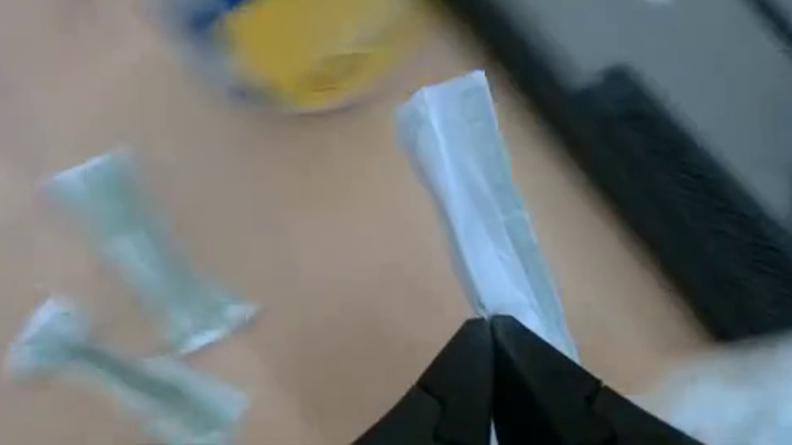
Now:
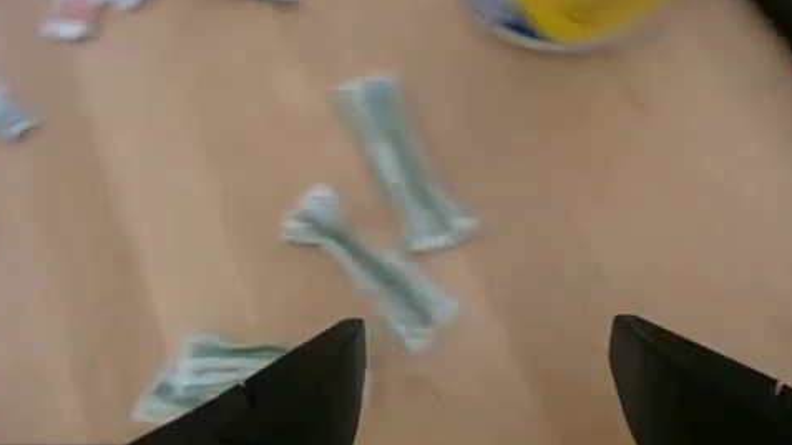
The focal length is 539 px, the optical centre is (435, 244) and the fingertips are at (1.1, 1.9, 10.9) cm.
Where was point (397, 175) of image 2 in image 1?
[146, 269]
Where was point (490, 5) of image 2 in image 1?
[221, 73]
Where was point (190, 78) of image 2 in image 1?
out of view
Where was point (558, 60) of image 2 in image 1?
[307, 119]
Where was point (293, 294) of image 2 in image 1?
[42, 438]
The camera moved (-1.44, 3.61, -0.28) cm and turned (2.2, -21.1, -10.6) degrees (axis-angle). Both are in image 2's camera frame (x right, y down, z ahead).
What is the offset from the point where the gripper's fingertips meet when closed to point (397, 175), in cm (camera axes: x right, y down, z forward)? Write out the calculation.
In image 1: (146, 269)
Lens distortion: small
Without the rotation = (146, 269) rotated by (-2.2, 21.1, 10.6) degrees = (365, 255)
Parallax in y = 255 − 175 = 80 px
Pixels from centre = 255 − 244 = 11 px
Depth = (focal length × move down − pixels from centre × move ahead) ÷ parallax = (539 × 3.61 − 11 × (-0.28)) ÷ 80 = (1945.79 − (-3.08)) ÷ 80 = 1948.87 ÷ 80 = 24.4 cm
Right of the camera = (x − centre x) × depth ÷ focal length = (397 − 435) × 24.4 ÷ 539 = -1.7 cm
Down from the camera = (y − centre y) × depth ÷ focal length = (175 − 244) × 24.4 ÷ 539 = -3.1 cm
From the fingertips = (right, down, depth) − fingertips = (-1.7, -3.1, 24.4) − (1.1, 1.9, 10.9) = (-2.8, -5.0, 13.5) cm
Between the fingers? no
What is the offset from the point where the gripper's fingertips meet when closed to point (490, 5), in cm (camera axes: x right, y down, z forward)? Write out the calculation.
In image 1: (221, 73)
Lens distortion: small
Without the rotation = (221, 73) rotated by (-2.2, 21.1, 10.6) degrees = (460, 89)
Parallax in y = 89 − 5 = 84 px
Pixels from centre = 89 − 244 = -155 px
Depth = (focal length × move down − pixels from centre × move ahead) ÷ parallax = (539 × 3.61 − (-155) × (-0.28)) ÷ 84 = (1945.79 − 43.4) ÷ 84 = 1902.39 ÷ 84 = 22.6 cm
Right of the camera = (x − centre x) × depth ÷ focal length = (490 − 435) × 22.6 ÷ 539 = 2.3 cm
Down from the camera = (y − centre y) × depth ÷ focal length = (5 − 244) × 22.6 ÷ 539 = -10.0 cm
From the fingertips = (right, down, depth) − fingertips = (2.3, -10.0, 22.6) − (1.1, 1.9, 10.9) = (1.2, -11.9, 11.7) cm
Between the fingers? no
